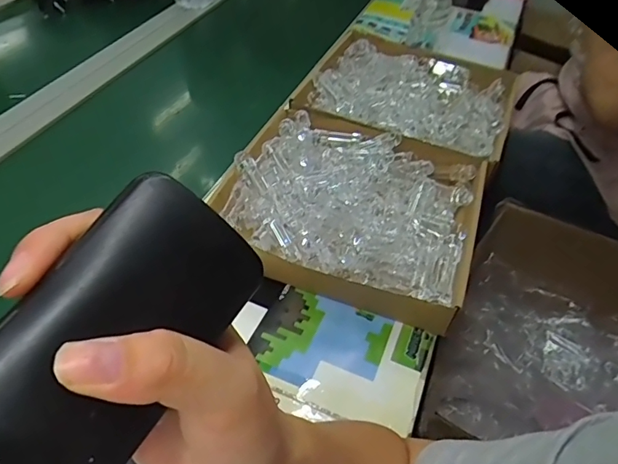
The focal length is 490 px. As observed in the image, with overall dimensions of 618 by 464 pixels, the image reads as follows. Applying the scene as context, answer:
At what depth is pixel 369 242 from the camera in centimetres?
53.0

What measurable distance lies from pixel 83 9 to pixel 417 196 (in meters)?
0.996

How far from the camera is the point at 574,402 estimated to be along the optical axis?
737mm

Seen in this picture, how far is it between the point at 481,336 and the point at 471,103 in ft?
1.289

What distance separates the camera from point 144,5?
3.911ft

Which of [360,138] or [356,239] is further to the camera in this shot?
[360,138]

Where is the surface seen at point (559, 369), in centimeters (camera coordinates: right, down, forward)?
(35.0, 19.2, 67.9)

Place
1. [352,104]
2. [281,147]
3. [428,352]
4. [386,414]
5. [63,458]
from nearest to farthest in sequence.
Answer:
[63,458] → [386,414] → [428,352] → [281,147] → [352,104]

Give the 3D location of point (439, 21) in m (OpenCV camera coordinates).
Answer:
(0.246, -0.395, 0.913)

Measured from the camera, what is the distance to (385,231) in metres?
0.539

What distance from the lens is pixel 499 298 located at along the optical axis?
33.80 inches

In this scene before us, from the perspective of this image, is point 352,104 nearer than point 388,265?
No

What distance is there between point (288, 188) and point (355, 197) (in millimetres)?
80

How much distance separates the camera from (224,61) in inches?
47.86

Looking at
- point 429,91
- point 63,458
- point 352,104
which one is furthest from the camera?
point 429,91

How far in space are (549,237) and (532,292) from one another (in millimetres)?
94

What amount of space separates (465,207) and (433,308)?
0.189 metres

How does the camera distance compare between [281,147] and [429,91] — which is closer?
[281,147]

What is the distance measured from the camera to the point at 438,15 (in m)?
0.897

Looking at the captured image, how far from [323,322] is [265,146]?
0.254 metres

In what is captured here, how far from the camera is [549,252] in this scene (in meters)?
0.840

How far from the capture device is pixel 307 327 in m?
0.531

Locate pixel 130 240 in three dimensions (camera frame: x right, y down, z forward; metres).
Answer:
(-0.054, 0.003, 0.148)
